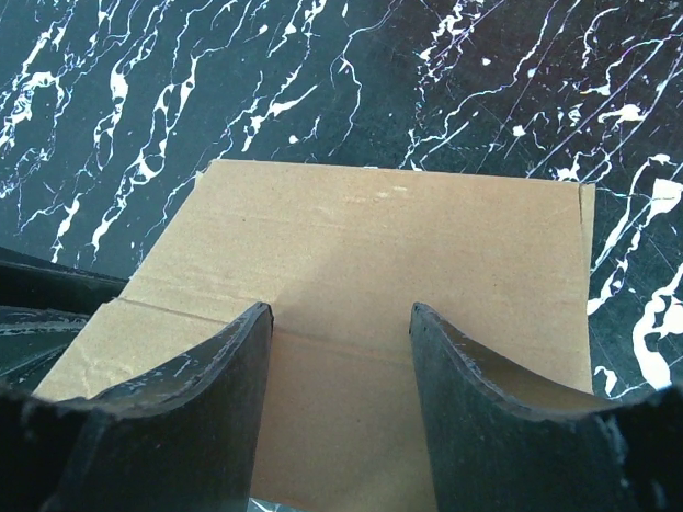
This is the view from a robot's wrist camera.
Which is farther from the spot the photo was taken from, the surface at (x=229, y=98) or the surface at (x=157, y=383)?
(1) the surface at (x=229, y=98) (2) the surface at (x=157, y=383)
1
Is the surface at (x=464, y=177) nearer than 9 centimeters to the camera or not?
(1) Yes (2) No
2
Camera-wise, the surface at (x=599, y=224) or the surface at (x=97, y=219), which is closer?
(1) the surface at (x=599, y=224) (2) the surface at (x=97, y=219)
1
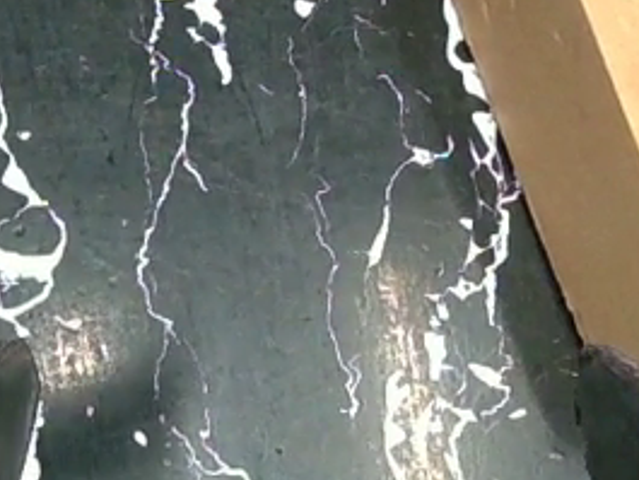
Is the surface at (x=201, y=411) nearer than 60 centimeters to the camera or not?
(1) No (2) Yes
2
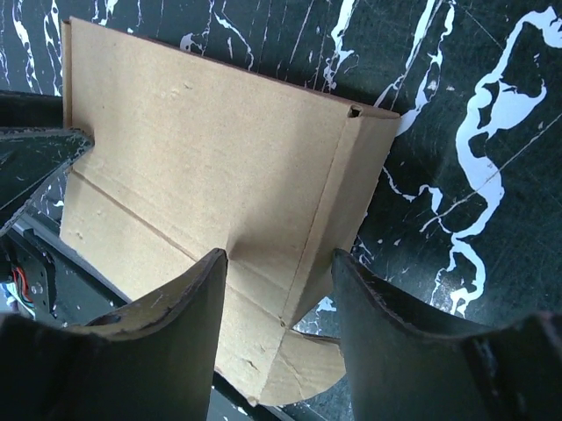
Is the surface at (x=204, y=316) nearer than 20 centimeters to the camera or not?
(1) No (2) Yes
2
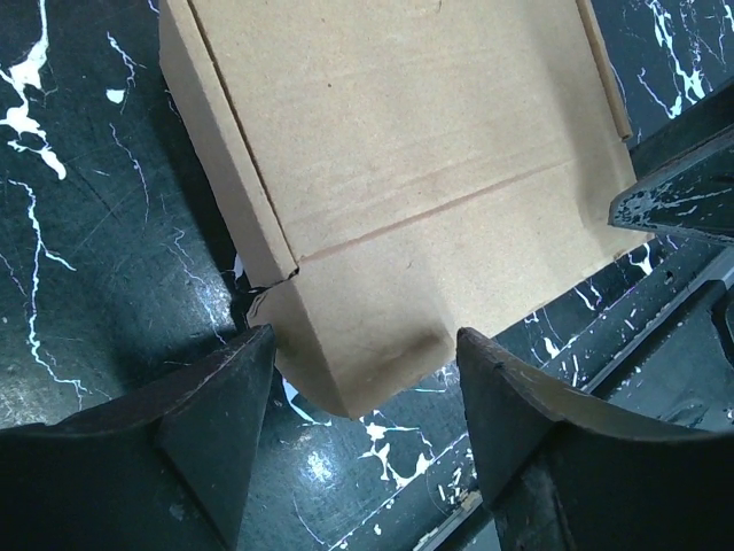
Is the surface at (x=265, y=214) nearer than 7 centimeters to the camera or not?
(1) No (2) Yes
1
